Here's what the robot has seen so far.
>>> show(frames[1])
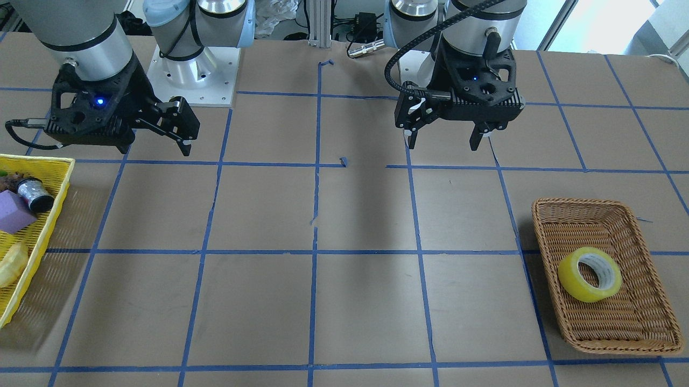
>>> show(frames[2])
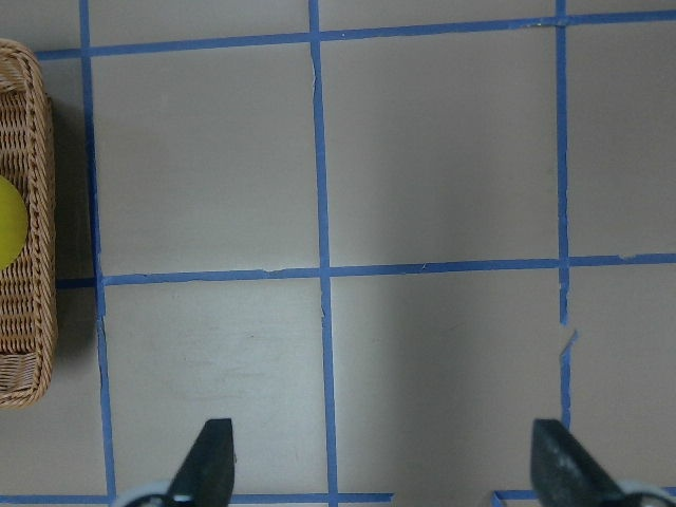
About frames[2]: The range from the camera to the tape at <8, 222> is 18.9 inches.
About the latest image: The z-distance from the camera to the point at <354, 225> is 19.7 inches.
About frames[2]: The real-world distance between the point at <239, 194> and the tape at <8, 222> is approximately 8.9 inches.
